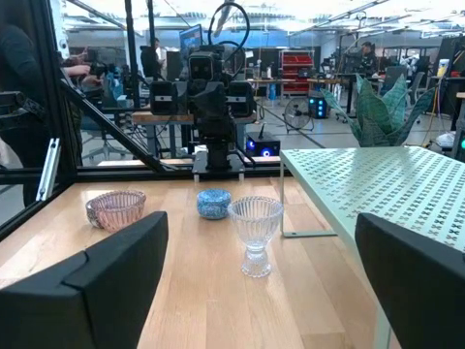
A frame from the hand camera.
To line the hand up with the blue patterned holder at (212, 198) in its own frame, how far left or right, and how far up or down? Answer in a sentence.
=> It's 0.052 meters left and 0.177 meters down.
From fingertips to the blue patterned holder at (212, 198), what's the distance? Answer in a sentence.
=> I'd put it at 0.442 meters.
